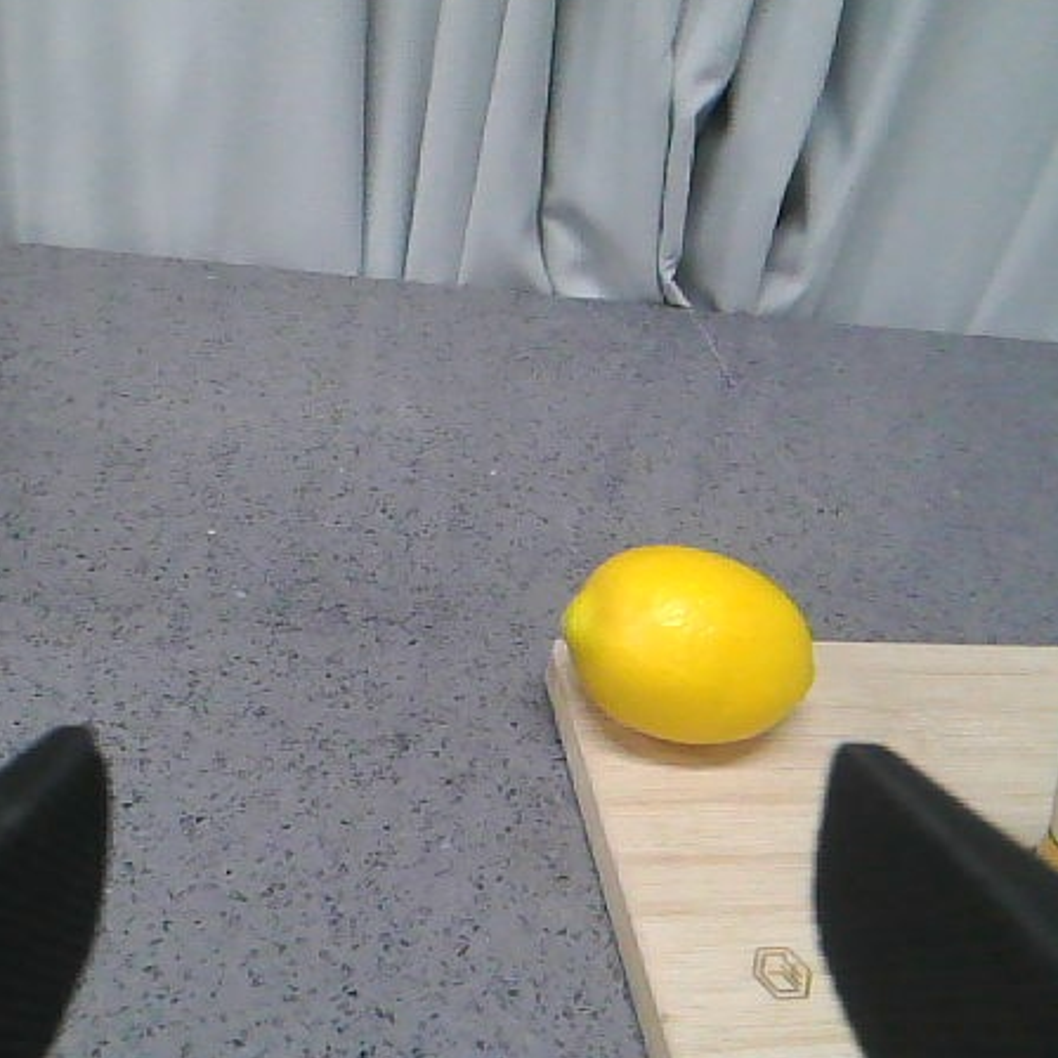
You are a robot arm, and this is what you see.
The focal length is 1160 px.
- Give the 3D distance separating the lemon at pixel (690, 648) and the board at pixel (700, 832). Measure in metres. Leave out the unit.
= 0.061
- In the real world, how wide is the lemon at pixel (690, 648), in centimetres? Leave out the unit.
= 7.9
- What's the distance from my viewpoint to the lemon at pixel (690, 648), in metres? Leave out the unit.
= 0.360
